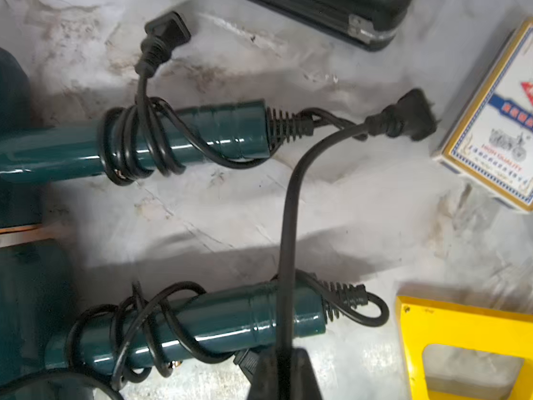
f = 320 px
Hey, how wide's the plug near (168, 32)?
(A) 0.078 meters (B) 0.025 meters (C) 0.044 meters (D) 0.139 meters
B
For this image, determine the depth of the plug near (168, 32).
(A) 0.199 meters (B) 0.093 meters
A
